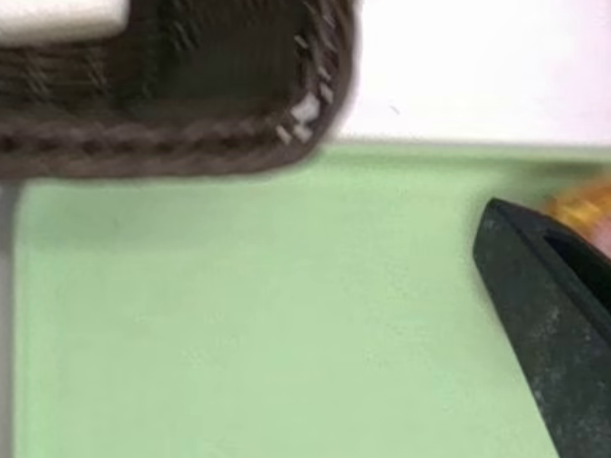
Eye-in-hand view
**i need the depth for the spot at pixel (82, 363)
No need to be exact.**
33 centimeters

**Does the camera see the spot at pixel (580, 363) from a shorter distance than the spot at pixel (359, 330)?**
Yes

**How far from the camera would you say the spot at pixel (214, 134) is? No need to be exact.**
26 centimeters

**Check if the spot at pixel (356, 53) is closer to camera than the spot at pixel (56, 450).**
Yes

**Give me the depth of the spot at pixel (446, 194). No need to be exact.**
40 centimeters

